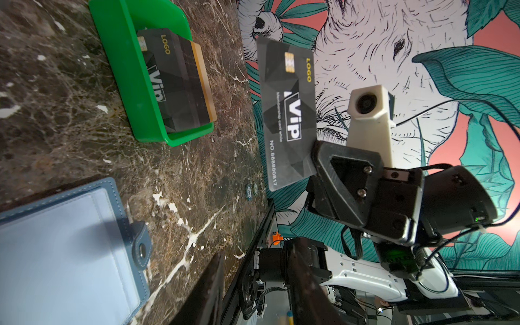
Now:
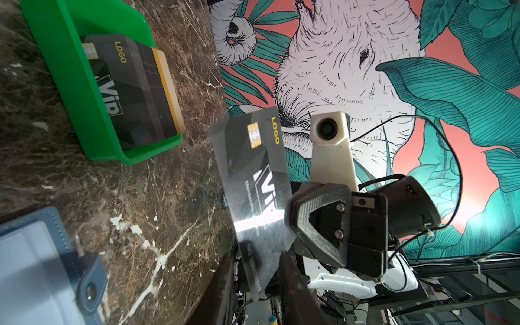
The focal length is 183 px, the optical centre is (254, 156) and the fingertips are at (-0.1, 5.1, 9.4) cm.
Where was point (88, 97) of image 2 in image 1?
[140, 83]
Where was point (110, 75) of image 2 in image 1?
[157, 65]
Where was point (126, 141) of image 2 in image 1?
[168, 126]
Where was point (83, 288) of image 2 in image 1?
[136, 246]
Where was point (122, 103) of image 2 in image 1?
[165, 91]
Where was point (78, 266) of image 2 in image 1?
[129, 230]
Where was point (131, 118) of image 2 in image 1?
[172, 105]
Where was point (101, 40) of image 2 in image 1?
[150, 34]
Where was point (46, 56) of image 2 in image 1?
[107, 48]
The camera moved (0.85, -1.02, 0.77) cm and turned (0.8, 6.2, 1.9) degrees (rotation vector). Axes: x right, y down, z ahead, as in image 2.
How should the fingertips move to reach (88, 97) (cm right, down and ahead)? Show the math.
Same point in image 1: (140, 83)
Lens distortion: small
With the camera's turn undone = (140, 83) rotated by (-0.8, -6.2, -1.9) degrees = (109, 85)
Disparity in x = 109 - 88 = 21 px
Pixels from centre = 109 - 254 = -145 px
Depth = (focal length * move right - pixels from centre * move ahead) / disparity = (183 * 0.85 - (-145) * 0.77) / 21 = (155.55 - (-111.65)) / 21 = 267.2 / 21 = 12.7 cm
Right of the camera: about -11.5 cm
Down from the camera: about -3.9 cm
From the fingertips = (right, down, depth) - fingertips = (-11.5, -3.9, 12.7) - (-0.1, 5.1, 9.4) = (-11.4, -9.0, 3.3) cm
If I closed now, would that point be between the fingertips? no
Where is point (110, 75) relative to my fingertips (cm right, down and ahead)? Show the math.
Same point in image 1: (157, 65)
Lens distortion: small
With the camera's turn undone = (157, 65) rotated by (-0.8, -6.2, -1.9) degrees = (128, 66)
Disparity in x = 128 - 110 = 18 px
Pixels from centre = 128 - 254 = -126 px
Depth = (focal length * move right - pixels from centre * move ahead) / disparity = (183 * 0.85 - (-126) * 0.77) / 18 = (155.55 - (-97.02)) / 18 = 252.57 / 18 = 14.0 cm
Right of the camera: about -11.0 cm
Down from the camera: about -5.9 cm
From the fingertips = (right, down, depth) - fingertips = (-11.0, -5.9, 14.0) - (-0.1, 5.1, 9.4) = (-10.9, -11.0, 4.6) cm
If I closed now, would that point be between the fingertips? no
